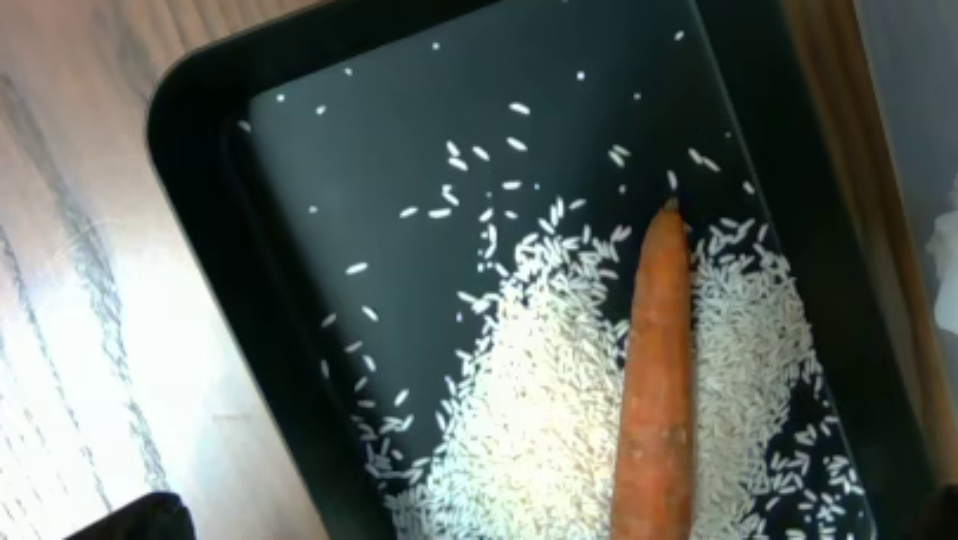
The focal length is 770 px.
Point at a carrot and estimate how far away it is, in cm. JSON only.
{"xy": [656, 425], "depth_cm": 25.6}
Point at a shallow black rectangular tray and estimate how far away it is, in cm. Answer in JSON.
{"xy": [668, 29], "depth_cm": 26.6}
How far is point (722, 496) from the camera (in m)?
0.285
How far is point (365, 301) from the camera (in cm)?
26.2
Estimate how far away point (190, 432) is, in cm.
26.2
